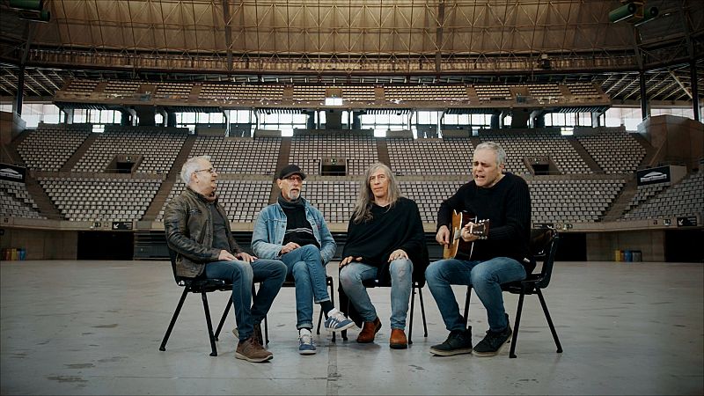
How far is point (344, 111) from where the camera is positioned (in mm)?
30578

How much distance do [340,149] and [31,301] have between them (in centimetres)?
2338

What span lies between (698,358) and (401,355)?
189 centimetres

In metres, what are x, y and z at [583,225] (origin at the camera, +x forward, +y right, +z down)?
(22.78, 9.89, 1.19)

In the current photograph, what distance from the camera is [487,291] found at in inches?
146

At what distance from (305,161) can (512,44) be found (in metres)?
13.6

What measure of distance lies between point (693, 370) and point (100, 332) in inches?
168

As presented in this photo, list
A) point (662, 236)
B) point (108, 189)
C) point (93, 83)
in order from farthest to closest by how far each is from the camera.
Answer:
point (93, 83), point (108, 189), point (662, 236)

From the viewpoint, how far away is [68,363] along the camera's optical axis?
3.22m

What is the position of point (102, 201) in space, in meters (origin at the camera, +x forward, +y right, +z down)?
(24.06, -11.28, 0.14)

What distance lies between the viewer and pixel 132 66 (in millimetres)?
30078

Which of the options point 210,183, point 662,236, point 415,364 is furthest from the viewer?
point 662,236

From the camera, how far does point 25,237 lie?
21828 millimetres

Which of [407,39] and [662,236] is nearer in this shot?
[662,236]

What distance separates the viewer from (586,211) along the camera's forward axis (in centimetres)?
2378

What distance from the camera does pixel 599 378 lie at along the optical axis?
9.60 ft

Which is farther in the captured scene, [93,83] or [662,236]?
[93,83]

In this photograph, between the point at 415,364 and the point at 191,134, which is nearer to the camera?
the point at 415,364

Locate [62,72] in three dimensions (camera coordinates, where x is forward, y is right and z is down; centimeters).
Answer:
(3111, -1695, -733)

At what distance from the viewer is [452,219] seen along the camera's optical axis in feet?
13.6

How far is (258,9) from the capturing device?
29562 mm

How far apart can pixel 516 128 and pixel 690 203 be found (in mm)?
12234

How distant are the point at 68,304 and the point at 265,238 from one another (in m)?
3.42
